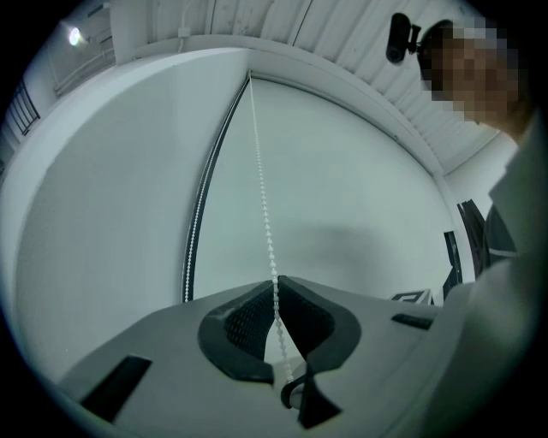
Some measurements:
the pale grey roller blind fabric seen at <342, 188> depth (from camera): 33 cm
point <354, 236> camera range: 28 cm
depth at point <348, 173>: 37 cm
